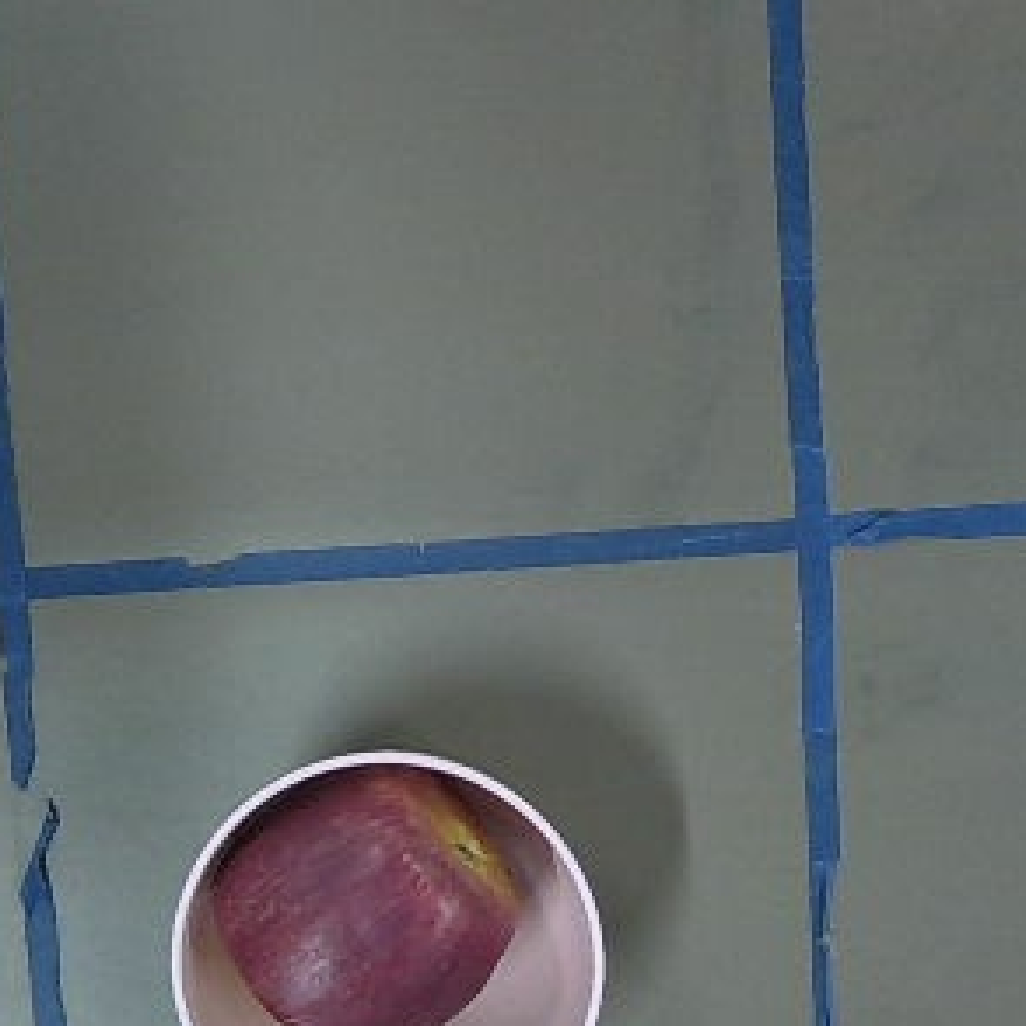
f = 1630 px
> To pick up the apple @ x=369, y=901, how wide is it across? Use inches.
3.1 in
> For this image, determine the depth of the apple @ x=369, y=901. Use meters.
0.461 m
